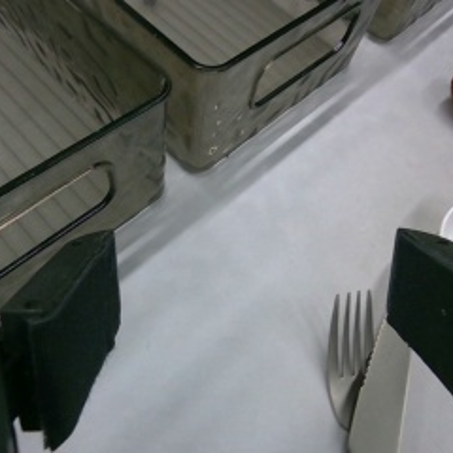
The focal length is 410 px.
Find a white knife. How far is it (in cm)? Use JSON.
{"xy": [374, 410], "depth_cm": 18.0}
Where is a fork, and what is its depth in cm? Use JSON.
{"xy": [346, 361], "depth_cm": 19.1}
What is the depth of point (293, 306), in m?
0.202
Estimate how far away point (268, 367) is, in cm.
18.7
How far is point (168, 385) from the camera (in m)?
0.178
